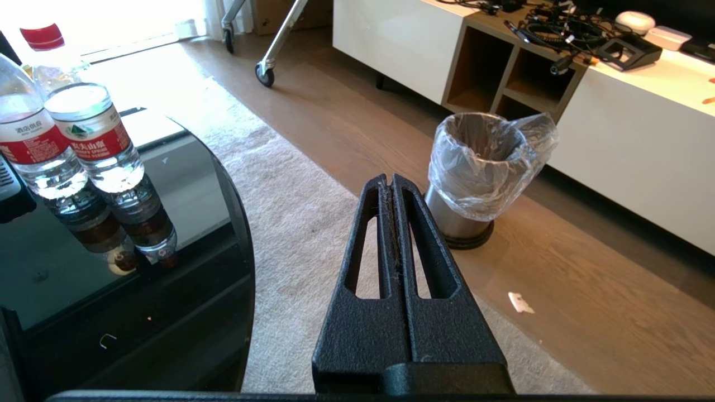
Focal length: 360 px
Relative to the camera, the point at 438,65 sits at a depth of 1218 mm.
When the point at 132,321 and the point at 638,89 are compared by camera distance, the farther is the point at 638,89.
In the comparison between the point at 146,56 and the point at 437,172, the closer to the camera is the point at 437,172.
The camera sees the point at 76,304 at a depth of 367 mm.
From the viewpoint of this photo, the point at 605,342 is 838 mm away.
